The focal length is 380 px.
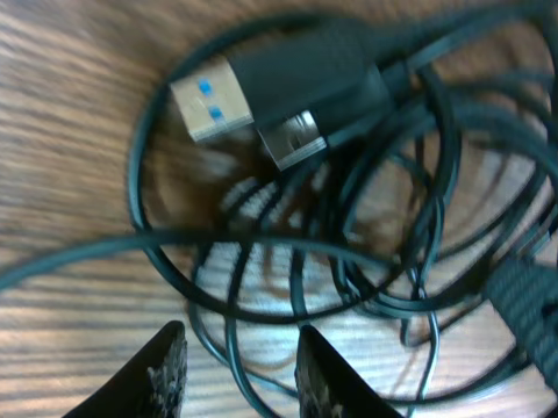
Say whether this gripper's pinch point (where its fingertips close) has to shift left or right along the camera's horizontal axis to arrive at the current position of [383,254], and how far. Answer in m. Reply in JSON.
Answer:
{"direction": "right", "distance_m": 0.047}

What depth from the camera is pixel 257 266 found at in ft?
0.383

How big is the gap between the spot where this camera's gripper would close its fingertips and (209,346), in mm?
30

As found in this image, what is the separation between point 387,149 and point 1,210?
96mm

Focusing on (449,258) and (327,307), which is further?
(449,258)

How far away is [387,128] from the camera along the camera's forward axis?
10.6 cm

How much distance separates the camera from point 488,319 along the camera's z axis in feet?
0.724

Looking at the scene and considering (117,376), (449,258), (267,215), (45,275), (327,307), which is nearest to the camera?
(117,376)

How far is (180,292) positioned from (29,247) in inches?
1.54

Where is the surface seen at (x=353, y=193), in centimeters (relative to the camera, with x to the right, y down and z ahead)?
(2.1, -0.4, 11.0)

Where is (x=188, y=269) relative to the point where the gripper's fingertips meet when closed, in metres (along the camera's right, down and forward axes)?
(-0.016, -0.017, 0.010)

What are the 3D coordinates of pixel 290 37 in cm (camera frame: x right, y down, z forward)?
(0.2, -3.8, 8.4)

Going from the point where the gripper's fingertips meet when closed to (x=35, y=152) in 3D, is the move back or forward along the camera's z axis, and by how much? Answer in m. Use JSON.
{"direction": "back", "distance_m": 0.022}

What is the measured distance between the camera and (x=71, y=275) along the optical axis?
0.290 feet

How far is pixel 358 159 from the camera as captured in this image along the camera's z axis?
10.8 centimetres

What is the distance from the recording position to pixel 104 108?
2.95 inches

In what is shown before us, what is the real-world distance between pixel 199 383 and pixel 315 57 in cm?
11.2

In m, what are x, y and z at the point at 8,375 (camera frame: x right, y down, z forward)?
(-0.071, 0.044, 0.093)

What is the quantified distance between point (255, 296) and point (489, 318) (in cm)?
16.3

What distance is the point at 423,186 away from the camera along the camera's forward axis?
0.434 ft

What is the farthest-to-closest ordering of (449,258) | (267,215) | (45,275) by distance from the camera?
(449,258), (267,215), (45,275)

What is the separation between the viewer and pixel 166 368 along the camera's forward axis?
0.237 ft

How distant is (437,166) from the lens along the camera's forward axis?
123mm

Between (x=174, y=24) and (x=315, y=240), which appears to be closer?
(x=174, y=24)

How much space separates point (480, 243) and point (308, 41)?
12.9 cm

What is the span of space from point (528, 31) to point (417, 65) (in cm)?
5.0
